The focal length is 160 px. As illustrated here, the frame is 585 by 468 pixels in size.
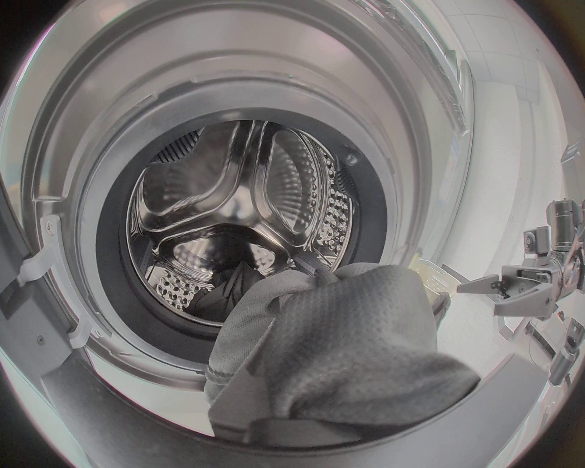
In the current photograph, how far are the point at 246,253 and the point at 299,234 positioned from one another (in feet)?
0.570

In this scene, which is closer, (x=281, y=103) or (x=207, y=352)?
(x=281, y=103)

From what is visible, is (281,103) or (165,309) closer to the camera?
(281,103)

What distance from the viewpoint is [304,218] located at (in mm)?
489

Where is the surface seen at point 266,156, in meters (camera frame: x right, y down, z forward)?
(-0.061, -0.183, 0.353)

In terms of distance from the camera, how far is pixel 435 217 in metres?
0.209

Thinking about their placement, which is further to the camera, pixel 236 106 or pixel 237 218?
pixel 237 218

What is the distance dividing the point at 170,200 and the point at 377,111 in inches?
15.78

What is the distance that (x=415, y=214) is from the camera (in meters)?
0.180

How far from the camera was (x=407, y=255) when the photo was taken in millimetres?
217

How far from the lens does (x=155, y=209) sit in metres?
0.294

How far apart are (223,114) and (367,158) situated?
0.102 m

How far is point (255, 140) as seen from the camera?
0.326m

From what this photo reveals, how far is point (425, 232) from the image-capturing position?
21.0 centimetres

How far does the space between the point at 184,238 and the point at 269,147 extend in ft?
1.005

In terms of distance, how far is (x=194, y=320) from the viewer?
7.76 inches

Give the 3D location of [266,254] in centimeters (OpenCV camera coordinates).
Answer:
(-7.8, 6.6, 47.5)
